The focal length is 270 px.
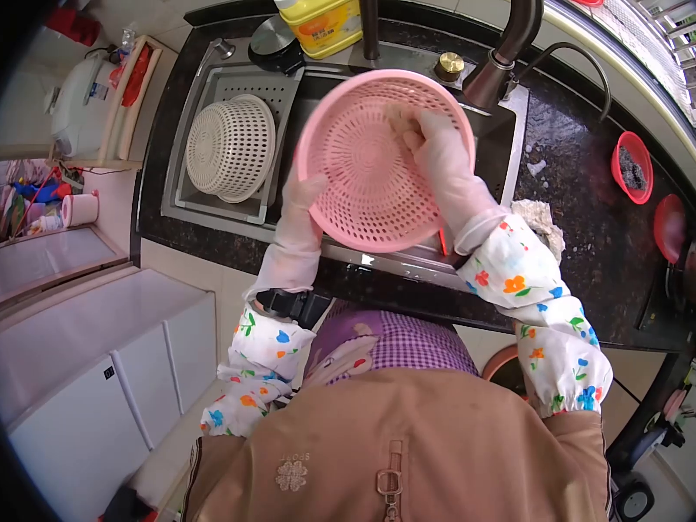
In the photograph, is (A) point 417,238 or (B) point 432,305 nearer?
(A) point 417,238

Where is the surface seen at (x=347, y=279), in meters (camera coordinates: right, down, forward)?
(-0.002, 0.035, 0.492)

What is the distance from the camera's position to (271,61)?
1.303 ft

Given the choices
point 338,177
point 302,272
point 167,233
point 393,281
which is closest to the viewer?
point 302,272

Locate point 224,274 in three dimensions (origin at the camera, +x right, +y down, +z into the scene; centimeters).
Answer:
(-77.1, 8.5, 153.9)

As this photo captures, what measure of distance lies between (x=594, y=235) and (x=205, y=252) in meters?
0.865

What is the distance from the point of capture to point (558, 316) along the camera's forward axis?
0.732ft

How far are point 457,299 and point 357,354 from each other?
0.228 metres

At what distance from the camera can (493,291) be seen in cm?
27.9

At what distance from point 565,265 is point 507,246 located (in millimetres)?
327

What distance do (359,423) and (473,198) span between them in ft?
0.866

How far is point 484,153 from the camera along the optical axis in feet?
1.850

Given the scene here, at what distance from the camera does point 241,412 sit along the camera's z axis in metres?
0.243

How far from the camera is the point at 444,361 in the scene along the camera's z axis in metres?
0.328

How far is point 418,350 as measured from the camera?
0.347 m

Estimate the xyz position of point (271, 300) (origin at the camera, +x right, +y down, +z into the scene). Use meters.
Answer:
(-0.100, 0.051, 0.332)

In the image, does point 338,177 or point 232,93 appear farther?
point 232,93

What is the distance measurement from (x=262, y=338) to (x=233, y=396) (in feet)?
0.283

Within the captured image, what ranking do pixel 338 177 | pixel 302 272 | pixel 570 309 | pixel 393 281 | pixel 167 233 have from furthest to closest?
pixel 167 233 > pixel 393 281 > pixel 338 177 > pixel 302 272 > pixel 570 309

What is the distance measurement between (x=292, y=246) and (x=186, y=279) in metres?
1.508

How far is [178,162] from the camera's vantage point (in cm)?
50.5

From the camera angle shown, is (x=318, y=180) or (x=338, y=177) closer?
(x=318, y=180)

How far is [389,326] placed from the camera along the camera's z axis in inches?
16.23
